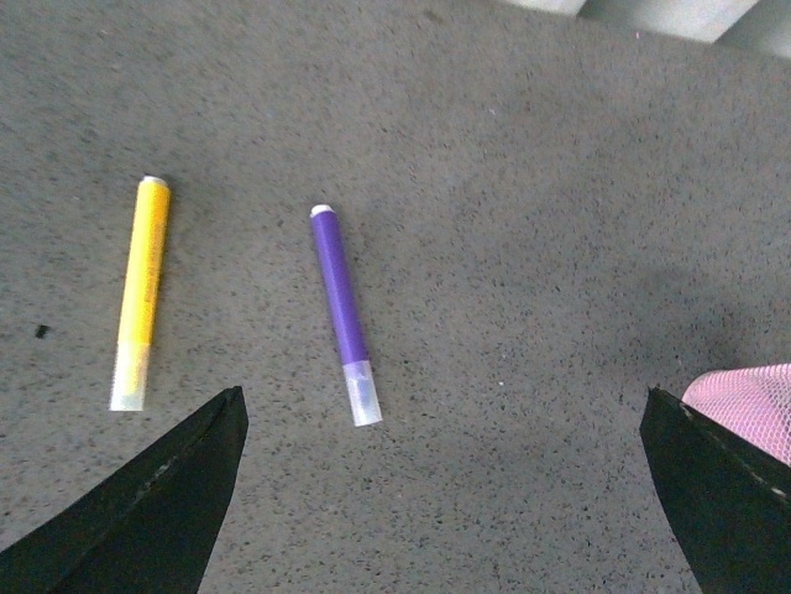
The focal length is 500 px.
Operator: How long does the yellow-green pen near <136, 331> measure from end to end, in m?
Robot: 0.128 metres
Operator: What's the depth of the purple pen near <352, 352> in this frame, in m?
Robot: 0.275 metres
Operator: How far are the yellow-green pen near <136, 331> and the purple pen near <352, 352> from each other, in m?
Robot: 0.114 metres
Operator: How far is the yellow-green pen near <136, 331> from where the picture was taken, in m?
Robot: 0.257 metres
